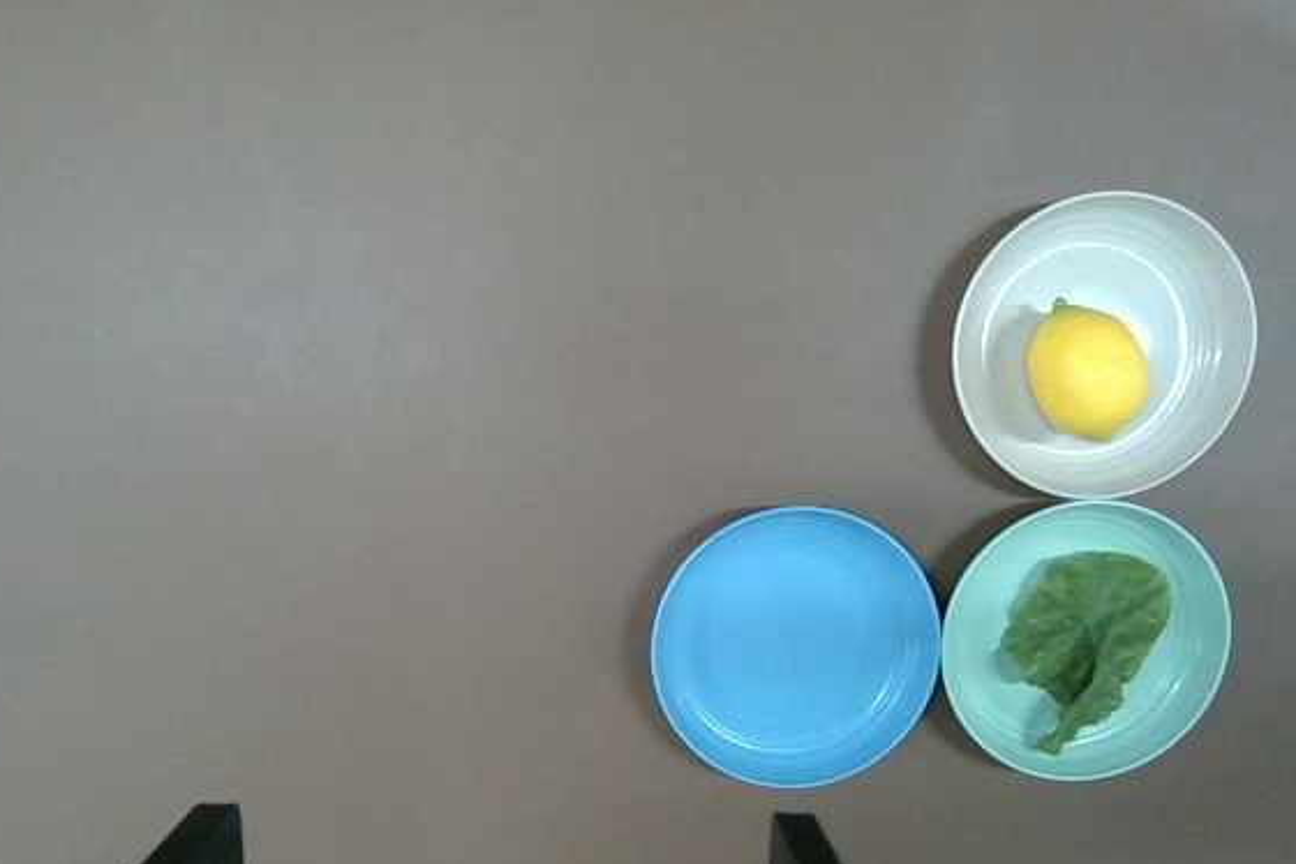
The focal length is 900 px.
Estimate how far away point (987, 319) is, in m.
0.592
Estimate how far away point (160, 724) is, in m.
0.646
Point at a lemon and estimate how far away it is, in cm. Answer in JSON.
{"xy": [1089, 363], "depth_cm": 55.1}
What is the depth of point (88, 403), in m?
0.614
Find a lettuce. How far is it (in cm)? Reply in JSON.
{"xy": [1089, 622], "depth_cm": 61.7}
